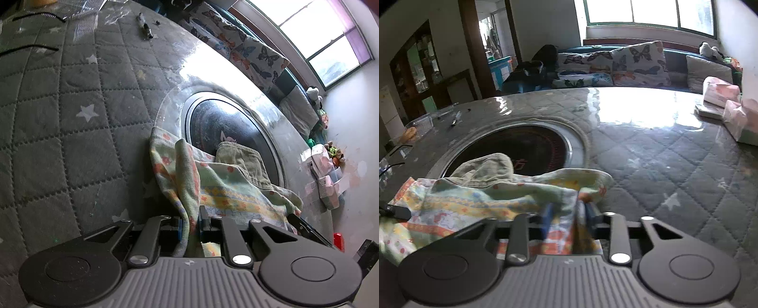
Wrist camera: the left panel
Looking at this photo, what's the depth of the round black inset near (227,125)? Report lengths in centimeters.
30 centimeters
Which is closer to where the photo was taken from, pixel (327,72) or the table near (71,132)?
the table near (71,132)
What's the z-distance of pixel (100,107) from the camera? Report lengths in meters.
0.17 meters
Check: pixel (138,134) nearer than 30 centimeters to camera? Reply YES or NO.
YES
